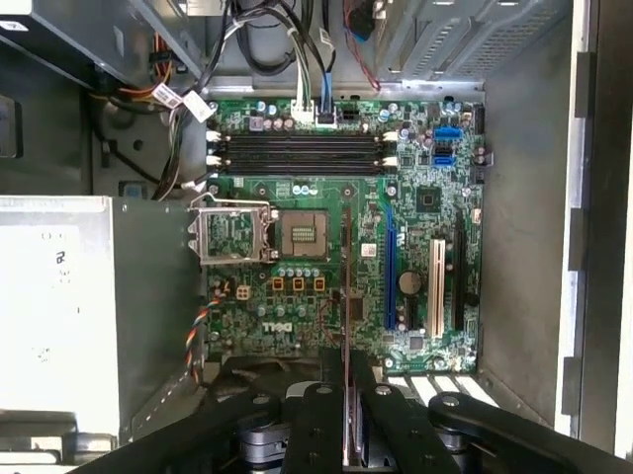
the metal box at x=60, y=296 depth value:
207 millimetres
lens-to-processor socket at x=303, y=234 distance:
346 millimetres
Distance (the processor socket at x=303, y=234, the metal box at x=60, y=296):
190 millimetres
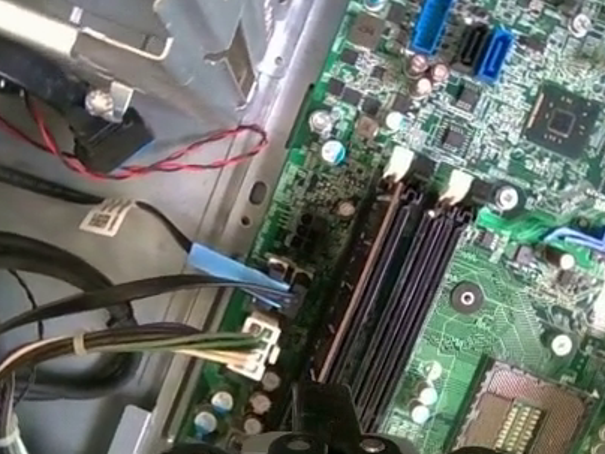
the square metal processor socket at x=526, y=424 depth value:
224 millimetres
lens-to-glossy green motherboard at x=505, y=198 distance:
213 millimetres
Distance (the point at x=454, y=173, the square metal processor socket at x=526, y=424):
102 millimetres
